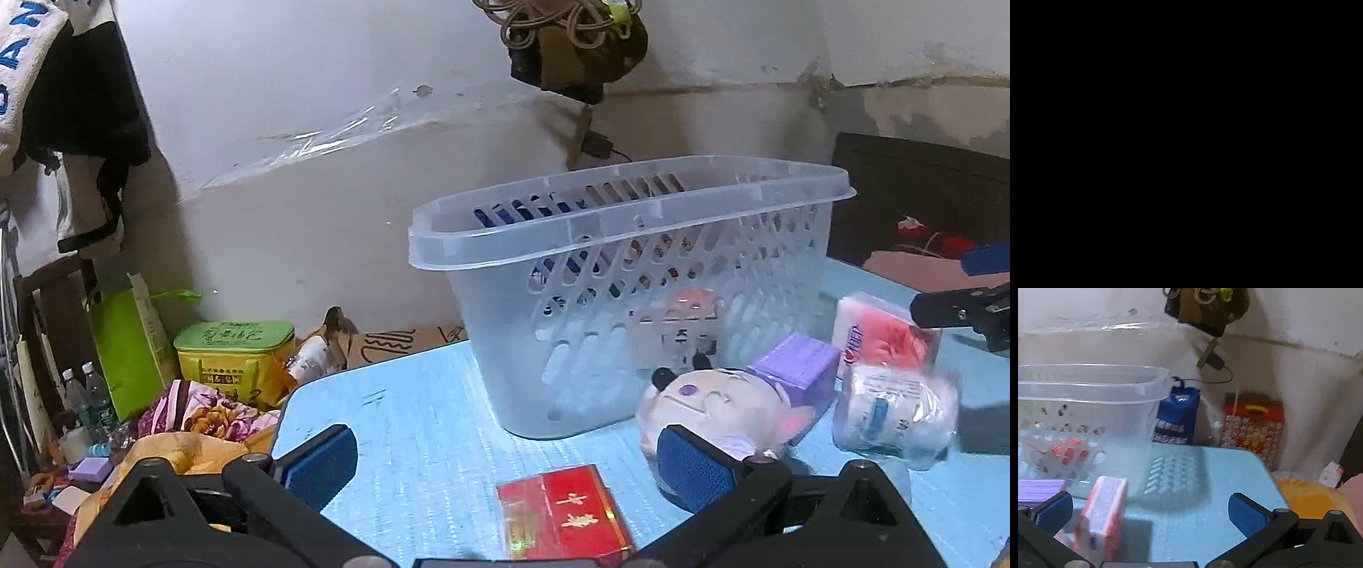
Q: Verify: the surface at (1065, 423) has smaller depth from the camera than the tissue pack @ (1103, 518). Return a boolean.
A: False
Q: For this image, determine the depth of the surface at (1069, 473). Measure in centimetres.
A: It's about 22.7 centimetres away.
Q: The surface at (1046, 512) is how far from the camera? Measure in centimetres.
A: Approximately 8.8 centimetres.
